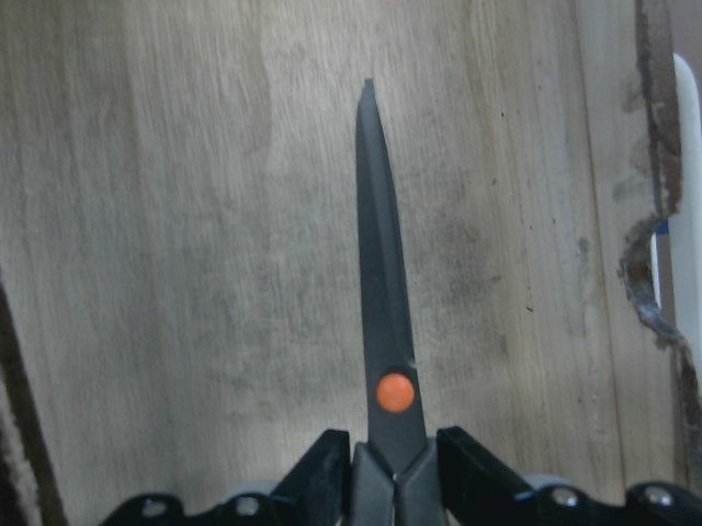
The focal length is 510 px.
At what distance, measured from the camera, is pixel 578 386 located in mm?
204

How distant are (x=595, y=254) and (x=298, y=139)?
0.121 m

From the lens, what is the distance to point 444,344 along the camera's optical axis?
0.719ft

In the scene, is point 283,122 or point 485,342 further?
point 485,342

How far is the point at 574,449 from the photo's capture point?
0.215 metres

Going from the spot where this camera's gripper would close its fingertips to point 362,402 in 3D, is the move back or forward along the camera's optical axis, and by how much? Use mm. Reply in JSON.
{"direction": "forward", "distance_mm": 53}

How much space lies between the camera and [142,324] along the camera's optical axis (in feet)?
0.643

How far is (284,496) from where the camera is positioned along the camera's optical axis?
0.112m

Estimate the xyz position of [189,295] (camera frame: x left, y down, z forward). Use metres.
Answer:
(0.064, 0.012, 0.198)

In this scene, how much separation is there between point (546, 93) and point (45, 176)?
19.4cm

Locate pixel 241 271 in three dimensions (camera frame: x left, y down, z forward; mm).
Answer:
(44, 2, 201)

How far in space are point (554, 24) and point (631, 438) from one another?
0.519ft

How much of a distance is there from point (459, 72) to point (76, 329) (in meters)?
0.184

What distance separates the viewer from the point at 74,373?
0.633 feet

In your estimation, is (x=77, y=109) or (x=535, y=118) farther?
(x=535, y=118)

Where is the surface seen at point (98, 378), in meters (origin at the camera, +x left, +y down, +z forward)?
(0.097, 0.044, 0.194)

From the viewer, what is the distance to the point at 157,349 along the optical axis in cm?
19.7

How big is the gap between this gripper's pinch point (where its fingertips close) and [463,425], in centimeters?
7.3

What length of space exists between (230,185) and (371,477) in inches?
4.74

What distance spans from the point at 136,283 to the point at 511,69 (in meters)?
0.178

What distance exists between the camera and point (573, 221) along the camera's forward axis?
194mm

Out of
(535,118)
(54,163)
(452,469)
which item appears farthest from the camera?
(535,118)

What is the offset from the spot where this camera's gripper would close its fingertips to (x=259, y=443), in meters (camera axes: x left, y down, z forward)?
(0.050, 0.015, 0.046)

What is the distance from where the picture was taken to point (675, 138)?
0.158 metres

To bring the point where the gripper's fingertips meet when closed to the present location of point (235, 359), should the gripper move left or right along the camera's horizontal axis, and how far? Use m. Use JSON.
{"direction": "left", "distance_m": 0.059}

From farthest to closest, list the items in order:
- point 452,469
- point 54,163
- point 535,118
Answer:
point 535,118
point 54,163
point 452,469

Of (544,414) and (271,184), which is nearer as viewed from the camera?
(271,184)
